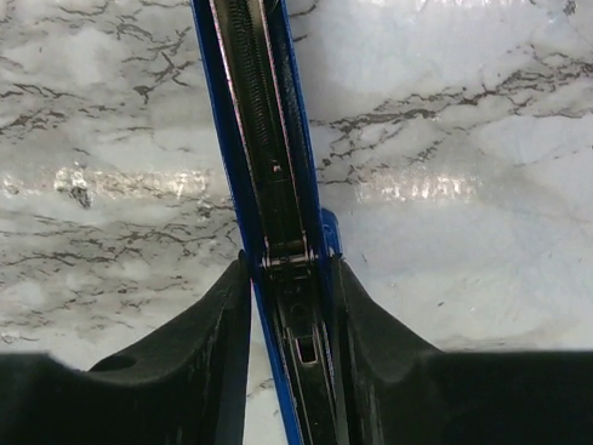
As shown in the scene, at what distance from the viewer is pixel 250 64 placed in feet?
0.389

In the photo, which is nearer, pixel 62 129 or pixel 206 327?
pixel 206 327

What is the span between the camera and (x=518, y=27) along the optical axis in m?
0.138

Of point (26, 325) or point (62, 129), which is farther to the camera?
point (26, 325)

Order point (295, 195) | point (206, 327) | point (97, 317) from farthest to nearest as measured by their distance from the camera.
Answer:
point (97, 317), point (295, 195), point (206, 327)

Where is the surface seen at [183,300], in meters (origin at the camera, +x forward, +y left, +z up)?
(0.178, 0.042, -0.029)

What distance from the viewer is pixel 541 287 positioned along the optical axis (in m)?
0.176

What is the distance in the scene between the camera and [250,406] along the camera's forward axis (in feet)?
0.655

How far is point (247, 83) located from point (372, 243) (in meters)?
0.075

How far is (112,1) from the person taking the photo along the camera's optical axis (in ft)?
0.448

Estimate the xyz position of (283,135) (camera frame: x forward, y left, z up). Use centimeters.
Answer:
(12.5, 0.3, 2.3)

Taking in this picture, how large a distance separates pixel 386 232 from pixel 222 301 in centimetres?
7.5

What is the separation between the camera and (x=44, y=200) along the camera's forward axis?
0.532ft

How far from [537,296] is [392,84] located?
9.9 centimetres

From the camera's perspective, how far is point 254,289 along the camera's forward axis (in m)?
0.143

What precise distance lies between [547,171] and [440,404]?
0.482ft

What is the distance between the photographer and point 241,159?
0.419ft

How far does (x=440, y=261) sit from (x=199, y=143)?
3.70 inches

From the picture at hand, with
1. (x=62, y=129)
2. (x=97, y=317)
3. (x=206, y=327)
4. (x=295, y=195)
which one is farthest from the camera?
(x=97, y=317)

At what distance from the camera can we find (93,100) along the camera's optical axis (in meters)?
0.148

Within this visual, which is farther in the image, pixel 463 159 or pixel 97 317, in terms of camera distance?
pixel 97 317

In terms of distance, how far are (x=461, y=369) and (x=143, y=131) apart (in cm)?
13.9

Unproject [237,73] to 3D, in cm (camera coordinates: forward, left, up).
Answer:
(11.9, 1.5, 3.7)
